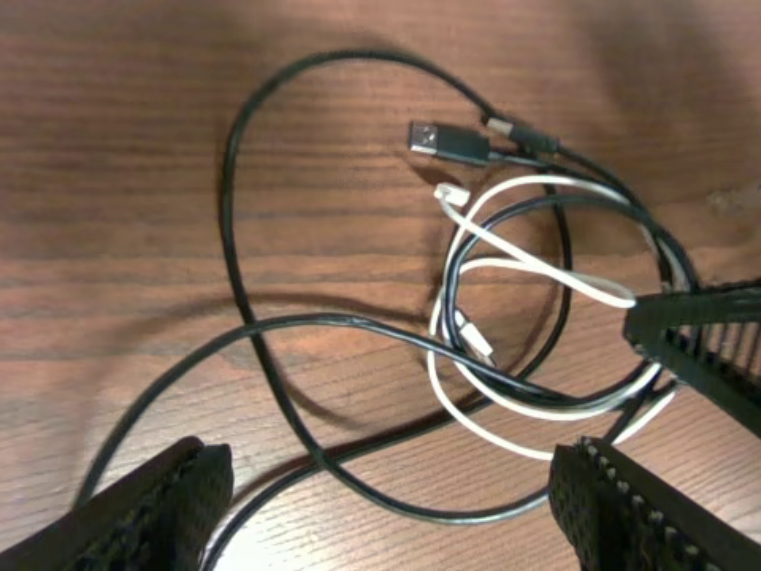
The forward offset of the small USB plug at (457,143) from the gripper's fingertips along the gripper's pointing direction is 18.0 cm.
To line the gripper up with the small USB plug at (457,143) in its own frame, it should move 3.1 cm right and 2.5 cm up.
